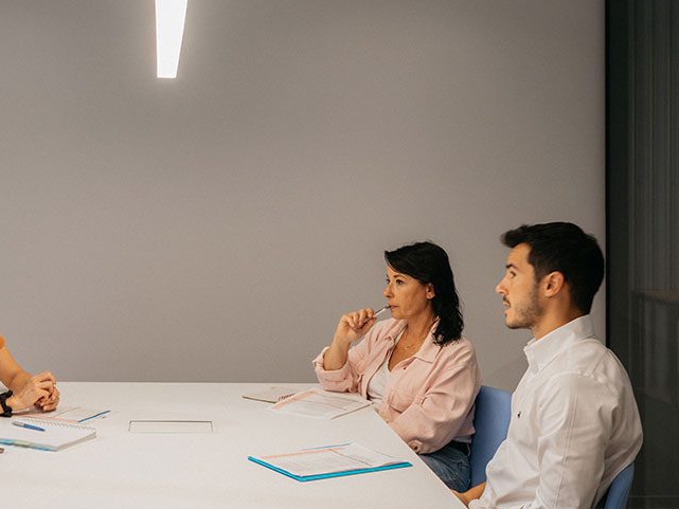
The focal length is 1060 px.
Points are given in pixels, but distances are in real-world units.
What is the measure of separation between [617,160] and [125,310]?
2.40 m

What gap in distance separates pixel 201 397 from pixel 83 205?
62.1 inches

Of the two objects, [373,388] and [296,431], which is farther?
[373,388]

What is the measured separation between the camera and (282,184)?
198 inches

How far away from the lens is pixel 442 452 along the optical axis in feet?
11.5

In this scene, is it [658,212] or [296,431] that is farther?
[658,212]

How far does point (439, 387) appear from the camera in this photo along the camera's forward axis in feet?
11.2

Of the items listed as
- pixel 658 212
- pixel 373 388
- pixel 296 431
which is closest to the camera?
pixel 296 431

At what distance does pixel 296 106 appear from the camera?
198 inches

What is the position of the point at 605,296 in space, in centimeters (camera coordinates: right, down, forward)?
(125, 19, 535)

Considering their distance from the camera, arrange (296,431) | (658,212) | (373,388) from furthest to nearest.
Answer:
1. (658,212)
2. (373,388)
3. (296,431)

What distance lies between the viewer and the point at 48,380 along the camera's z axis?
340 cm

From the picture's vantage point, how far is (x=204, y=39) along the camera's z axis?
4.94 m

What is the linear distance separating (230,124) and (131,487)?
2.71 meters

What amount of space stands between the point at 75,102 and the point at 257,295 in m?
1.26

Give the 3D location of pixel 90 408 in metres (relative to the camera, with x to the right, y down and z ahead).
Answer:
(-0.81, 0.50, 3.41)

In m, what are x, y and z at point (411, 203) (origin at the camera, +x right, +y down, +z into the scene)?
(0.33, -0.24, 5.12)

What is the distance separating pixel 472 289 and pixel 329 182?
84 cm

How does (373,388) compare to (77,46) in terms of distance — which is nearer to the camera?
(373,388)

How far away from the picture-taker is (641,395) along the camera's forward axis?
16.3 ft

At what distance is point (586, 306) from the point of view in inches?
115

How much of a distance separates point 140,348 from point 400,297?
177 centimetres

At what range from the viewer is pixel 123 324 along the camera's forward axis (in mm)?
4961
